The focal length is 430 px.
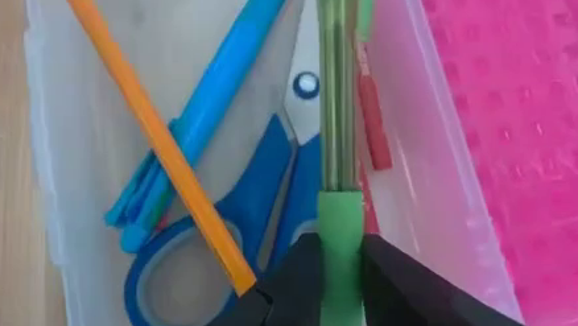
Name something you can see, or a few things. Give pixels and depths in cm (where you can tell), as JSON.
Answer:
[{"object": "clear supply box", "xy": [49, 108]}, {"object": "green pen", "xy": [337, 94], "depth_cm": 9.7}]

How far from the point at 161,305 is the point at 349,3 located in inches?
4.41

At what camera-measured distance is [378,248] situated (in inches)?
3.70

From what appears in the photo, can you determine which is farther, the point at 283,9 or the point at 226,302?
the point at 283,9

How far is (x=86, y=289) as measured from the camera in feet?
0.487

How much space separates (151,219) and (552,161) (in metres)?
0.171

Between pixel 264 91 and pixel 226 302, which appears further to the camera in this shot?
pixel 264 91

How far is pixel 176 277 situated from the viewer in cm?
14.9

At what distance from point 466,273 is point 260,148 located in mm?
86

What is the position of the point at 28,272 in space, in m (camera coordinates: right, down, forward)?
(-0.090, 0.038, 0.148)

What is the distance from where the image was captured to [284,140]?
6.39 inches

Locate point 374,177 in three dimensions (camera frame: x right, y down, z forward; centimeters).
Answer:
(3.4, 0.6, 17.0)

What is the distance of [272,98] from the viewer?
17.3cm

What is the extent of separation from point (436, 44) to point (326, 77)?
0.386 feet

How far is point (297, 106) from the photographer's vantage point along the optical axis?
6.62 inches

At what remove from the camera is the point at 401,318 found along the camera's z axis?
0.072 m

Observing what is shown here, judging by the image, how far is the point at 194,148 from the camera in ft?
0.504

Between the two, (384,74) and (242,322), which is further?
(384,74)
